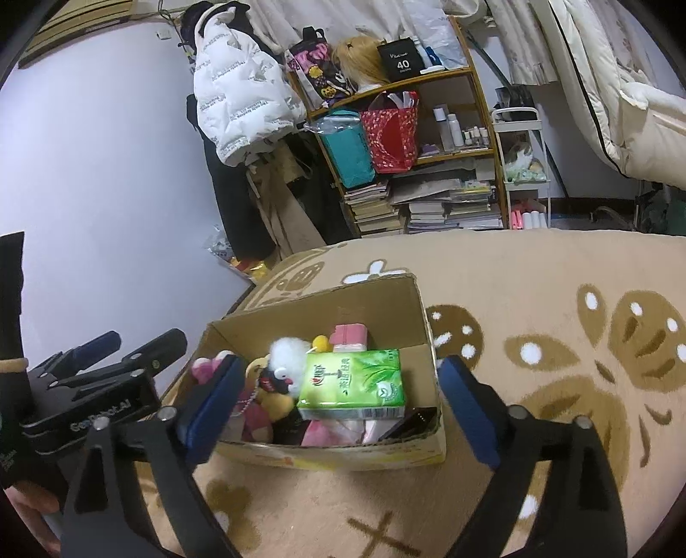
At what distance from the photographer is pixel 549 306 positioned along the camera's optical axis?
0.253 m

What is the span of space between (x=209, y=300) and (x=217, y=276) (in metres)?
0.128

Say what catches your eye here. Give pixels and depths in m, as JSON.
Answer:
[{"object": "beige patterned carpet", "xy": [558, 301], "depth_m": 0.252}, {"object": "green tissue pack", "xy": [354, 382], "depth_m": 0.180}, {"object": "open cardboard box", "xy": [330, 303], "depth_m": 0.259}]

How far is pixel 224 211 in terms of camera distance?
104.1 centimetres

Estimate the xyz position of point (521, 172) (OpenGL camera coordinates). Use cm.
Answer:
(66.4, 41.9, -75.4)

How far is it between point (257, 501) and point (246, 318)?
8.36 inches

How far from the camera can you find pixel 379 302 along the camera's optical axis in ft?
0.828

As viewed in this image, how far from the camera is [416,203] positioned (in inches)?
41.51

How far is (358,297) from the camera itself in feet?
0.824

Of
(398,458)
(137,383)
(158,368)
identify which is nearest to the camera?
(137,383)

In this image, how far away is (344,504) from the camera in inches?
7.28

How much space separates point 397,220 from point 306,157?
52.8 cm

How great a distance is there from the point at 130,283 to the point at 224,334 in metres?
0.946

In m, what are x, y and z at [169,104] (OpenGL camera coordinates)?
(-0.874, 0.911, -0.885)

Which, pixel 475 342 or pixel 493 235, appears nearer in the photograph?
pixel 475 342

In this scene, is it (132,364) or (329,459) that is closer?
(132,364)

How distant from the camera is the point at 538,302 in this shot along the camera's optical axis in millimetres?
265

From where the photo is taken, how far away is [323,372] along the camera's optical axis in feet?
0.628
